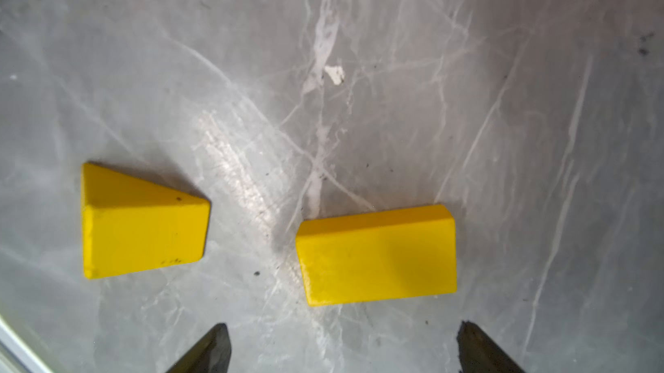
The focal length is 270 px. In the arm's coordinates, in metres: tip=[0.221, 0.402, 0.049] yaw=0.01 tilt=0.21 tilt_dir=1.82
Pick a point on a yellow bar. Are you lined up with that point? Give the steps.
Yellow bar: at (376, 255)
Spot straight below the gripper: (344, 302)
Offset right in the image ≈ 0.012 m
Offset up in the image ≈ 0.020 m
Image right, in the arm's axes = (cos(yaw), sin(yaw)) = (cos(0.01), sin(0.01)) = (1.000, 0.010)
Image up, in the arm's axes = (-sin(yaw), cos(yaw)) = (-0.010, 1.000)
Move = offset right × image right + offset up × image up = 0.012 × (1.000, 0.010) + 0.020 × (-0.010, 1.000) = (0.012, 0.020) m
New position = tip + move = (0.221, 0.402) + (0.012, 0.020) = (0.233, 0.422) m
Distance to move = √(0.012² + 0.020²) = 0.023 m
Lined up (within 0.02 m)? 0.023 ≥ 0.02, so no
